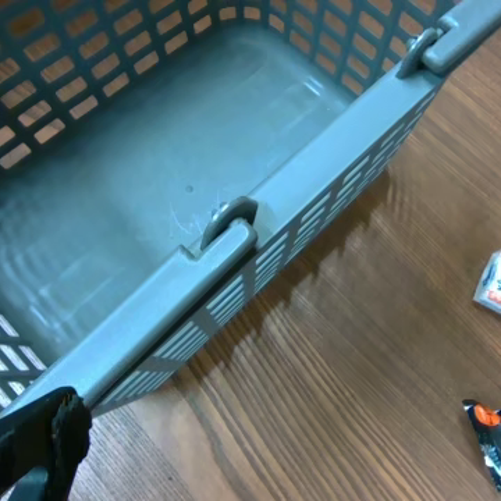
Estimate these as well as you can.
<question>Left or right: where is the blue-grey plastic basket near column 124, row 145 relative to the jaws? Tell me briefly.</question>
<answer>Left, I think.</answer>
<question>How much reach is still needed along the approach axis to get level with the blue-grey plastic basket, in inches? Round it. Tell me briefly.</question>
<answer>Still 14 inches.</answer>
